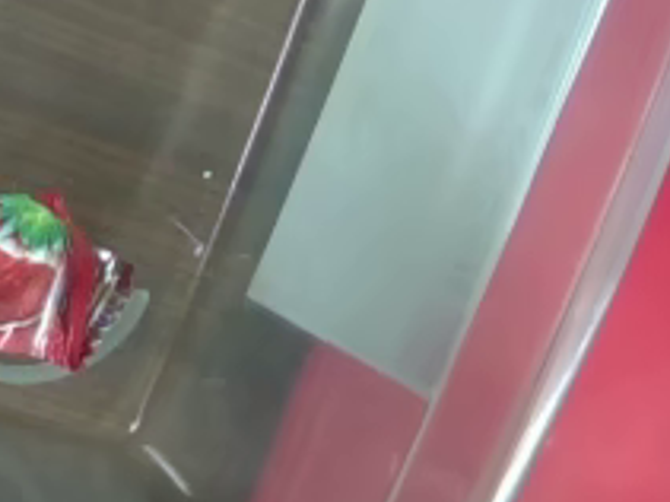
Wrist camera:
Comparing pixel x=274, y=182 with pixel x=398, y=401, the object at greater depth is pixel x=274, y=182.
